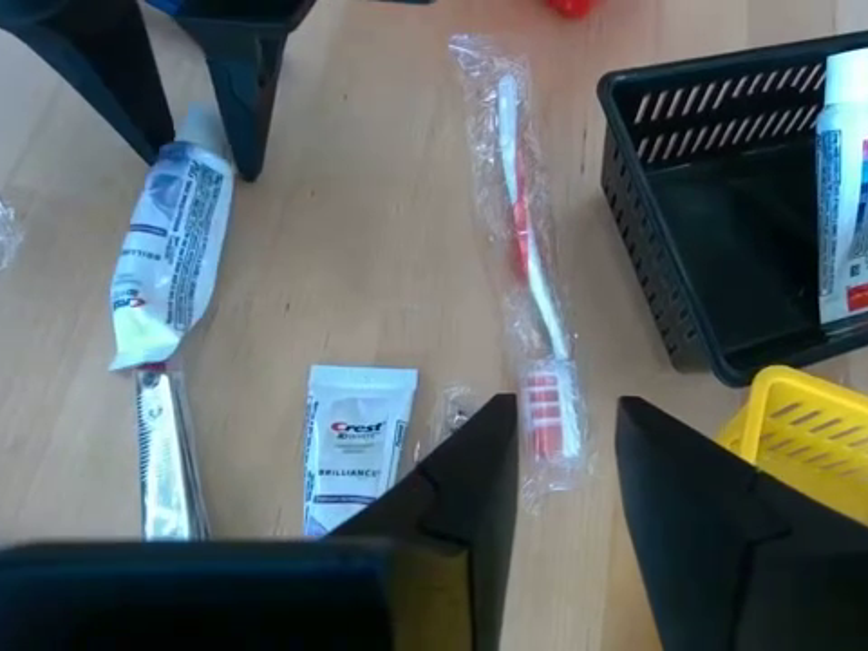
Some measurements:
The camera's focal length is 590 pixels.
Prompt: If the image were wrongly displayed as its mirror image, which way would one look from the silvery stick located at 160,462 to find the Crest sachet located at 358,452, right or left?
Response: left

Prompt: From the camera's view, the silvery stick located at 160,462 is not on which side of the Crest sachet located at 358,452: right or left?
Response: right

